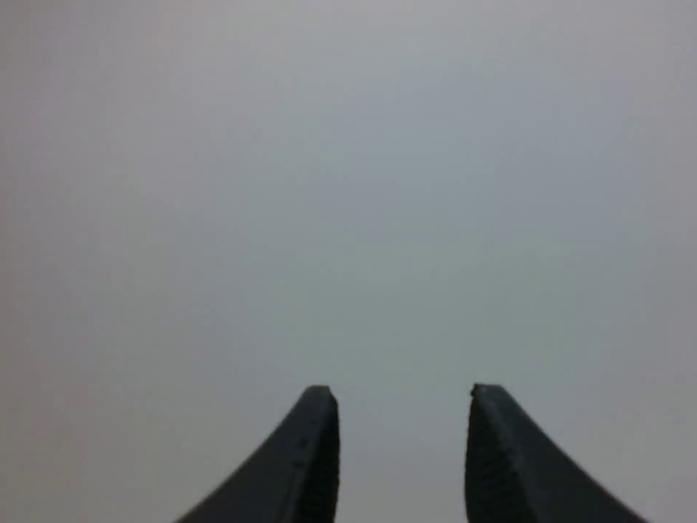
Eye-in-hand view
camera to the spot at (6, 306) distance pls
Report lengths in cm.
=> roughly 41.5 cm
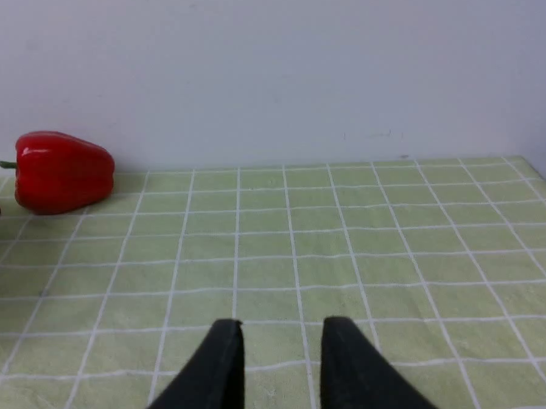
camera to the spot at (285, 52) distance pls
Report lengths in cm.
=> roughly 54.0 cm
